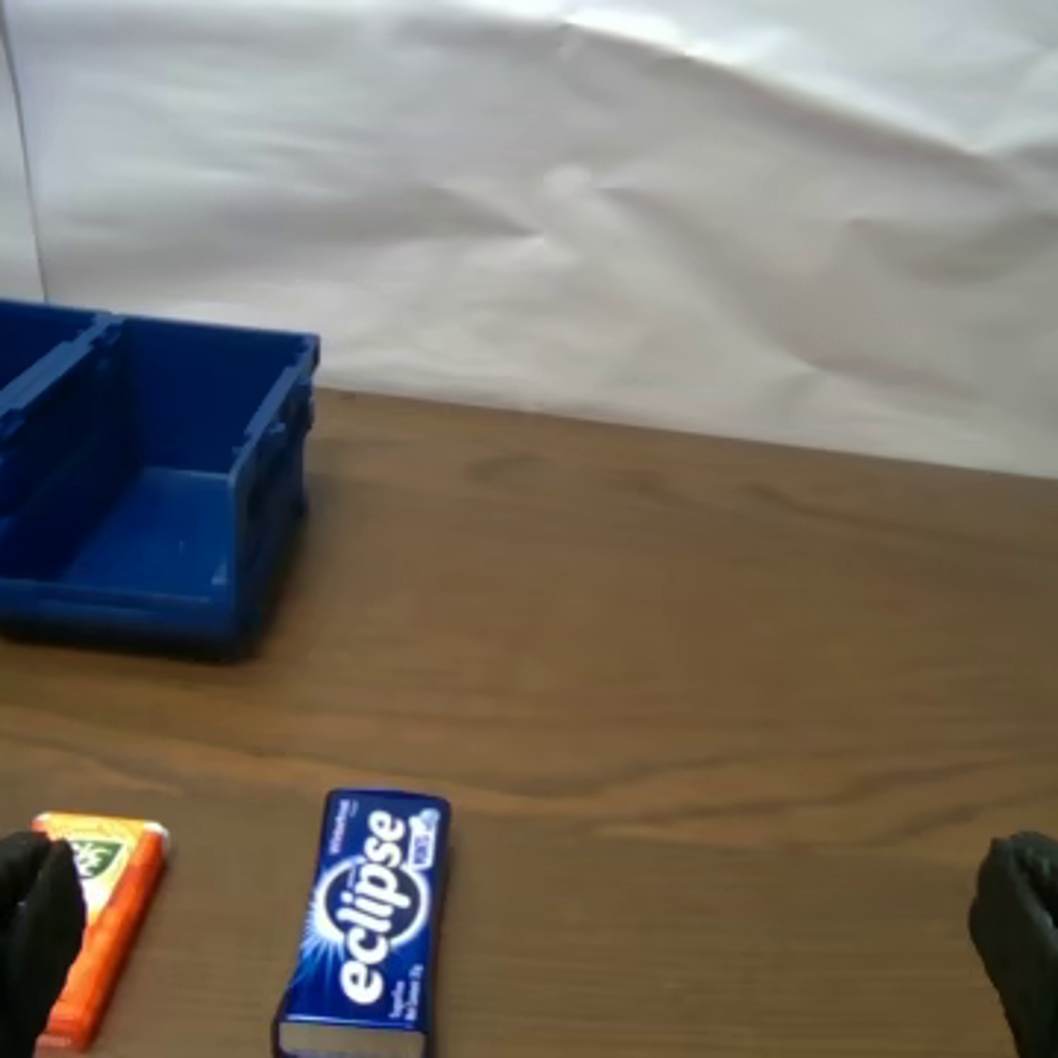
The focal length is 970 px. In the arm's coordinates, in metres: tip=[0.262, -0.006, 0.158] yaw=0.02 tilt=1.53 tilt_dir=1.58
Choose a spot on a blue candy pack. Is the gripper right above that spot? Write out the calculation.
Blue candy pack: pixel (357, 1003)
Spot straight below the gripper: below the image
Offset right in the image ~ -0.028 m
Offset up in the image ~ 0.072 m
Image right, in the arm's axes = (cos(yaw), sin(yaw)) = (cos(0.02), sin(0.02)) = (1.000, 0.020)
Image up, in the arm's axes = (-sin(yaw), cos(yaw)) = (-0.020, 1.000)
Move = offset right * image right + offset up * image up = -0.028 * (1.000, 0.020) + 0.072 * (-0.020, 1.000) = (-0.029, 0.071) m
New position = tip + move = (0.262, -0.006) + (-0.029, 0.071) = (0.233, 0.065) m
Distance to move = sqrt((-0.029)**2 + 0.071**2) = 0.077 m
Lined up (within 0.02 m)? 0.077 >= 0.02, so no
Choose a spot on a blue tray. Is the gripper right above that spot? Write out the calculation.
Blue tray: pixel (24, 412)
Spot straight below the gripper: below the image
Offset right in the image ~ -0.185 m
Offset up in the image ~ 0.255 m
Image right, in the arm's axes = (cos(yaw), sin(yaw)) = (cos(0.02), sin(0.02)) = (1.000, 0.020)
Image up, in the arm's axes = (-sin(yaw), cos(yaw)) = (-0.020, 1.000)
Move = offset right * image right + offset up * image up = -0.185 * (1.000, 0.020) + 0.255 * (-0.020, 1.000) = (-0.190, 0.251) m
New position = tip + move = (0.262, -0.006) + (-0.190, 0.251) = (0.072, 0.245) m
Distance to move = sqrt((-0.190)**2 + 0.251**2) = 0.315 m
Lined up (within 0.02 m)? 0.315 >= 0.02, so no
